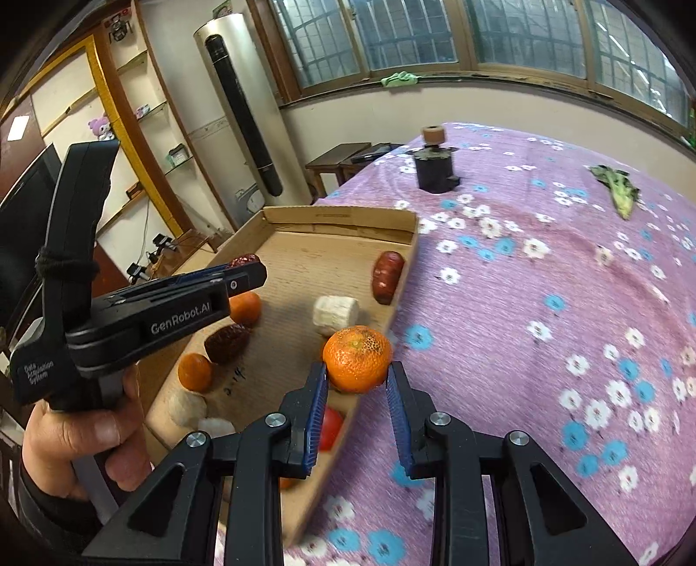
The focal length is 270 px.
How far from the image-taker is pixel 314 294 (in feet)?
0.828

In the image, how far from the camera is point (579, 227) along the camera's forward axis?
0.234 metres

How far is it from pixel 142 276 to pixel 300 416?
6.225ft

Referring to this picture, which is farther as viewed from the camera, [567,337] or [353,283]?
[353,283]

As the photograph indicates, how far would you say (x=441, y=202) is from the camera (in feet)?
0.999

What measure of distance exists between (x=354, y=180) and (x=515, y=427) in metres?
0.408

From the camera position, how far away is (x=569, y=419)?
0.411 ft

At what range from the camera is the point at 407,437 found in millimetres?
74

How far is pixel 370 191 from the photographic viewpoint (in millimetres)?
362

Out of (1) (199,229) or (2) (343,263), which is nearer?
(2) (343,263)

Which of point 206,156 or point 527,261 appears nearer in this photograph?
point 527,261

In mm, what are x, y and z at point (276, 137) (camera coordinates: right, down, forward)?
(-546, -1128, 1557)

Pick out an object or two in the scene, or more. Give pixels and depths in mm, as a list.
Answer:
- tangerine (357,360): 109 mm

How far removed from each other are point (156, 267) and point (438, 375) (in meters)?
1.921

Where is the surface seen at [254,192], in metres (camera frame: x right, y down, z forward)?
(-0.814, -0.870, 1.945)

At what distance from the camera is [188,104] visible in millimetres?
1191

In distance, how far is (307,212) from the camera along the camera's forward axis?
302mm

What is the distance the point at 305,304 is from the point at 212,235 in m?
1.967
